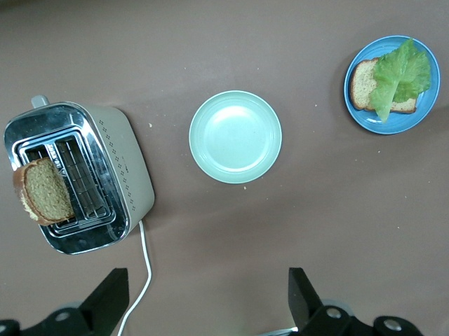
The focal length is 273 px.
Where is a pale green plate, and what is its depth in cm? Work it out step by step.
Position in the image: (235, 137)
Opposite edges: (189, 137), (282, 137)
Size in the image = 282 - 189 = 93 px
Actual size ≈ 20.0 cm
Depth = focal length × actual size / size in the image = 273 × 20.0 / 93 = 58.7 cm
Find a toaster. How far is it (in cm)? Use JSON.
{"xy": [127, 168], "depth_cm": 49.5}
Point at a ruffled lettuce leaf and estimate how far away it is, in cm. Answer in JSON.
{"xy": [401, 70], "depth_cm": 53.1}
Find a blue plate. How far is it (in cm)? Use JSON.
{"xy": [403, 127], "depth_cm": 58.0}
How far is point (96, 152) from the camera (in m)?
0.430
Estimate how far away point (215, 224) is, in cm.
64.3
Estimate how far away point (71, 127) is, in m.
0.421
